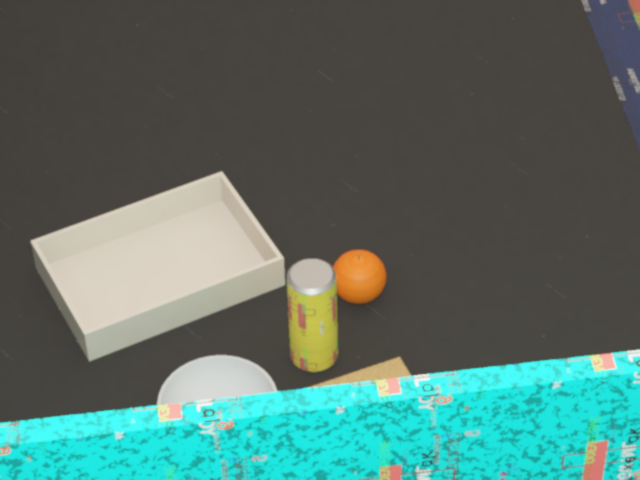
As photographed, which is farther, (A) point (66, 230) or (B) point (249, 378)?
(A) point (66, 230)

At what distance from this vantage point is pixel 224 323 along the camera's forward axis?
2023 millimetres

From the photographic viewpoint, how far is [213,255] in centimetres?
209.6

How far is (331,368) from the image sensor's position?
1972 mm

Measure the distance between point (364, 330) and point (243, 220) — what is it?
213mm

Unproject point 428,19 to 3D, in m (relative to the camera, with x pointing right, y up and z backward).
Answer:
(0.148, 0.301, -2.409)

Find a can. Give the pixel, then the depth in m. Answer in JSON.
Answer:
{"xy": [312, 314], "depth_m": 1.897}

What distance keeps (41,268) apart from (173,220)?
177mm

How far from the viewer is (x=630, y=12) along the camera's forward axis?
3.448 m

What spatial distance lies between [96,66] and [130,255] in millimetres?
363

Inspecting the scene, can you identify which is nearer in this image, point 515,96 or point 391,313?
point 391,313

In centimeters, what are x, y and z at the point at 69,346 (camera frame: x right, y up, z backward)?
(-28.4, -12.1, -200.3)

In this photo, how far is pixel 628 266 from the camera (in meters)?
2.074

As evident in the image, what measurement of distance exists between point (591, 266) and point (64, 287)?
0.618 metres

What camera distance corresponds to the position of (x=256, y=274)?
2.028 meters

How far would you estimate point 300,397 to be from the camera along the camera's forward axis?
124.1cm

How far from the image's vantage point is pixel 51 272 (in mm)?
2023
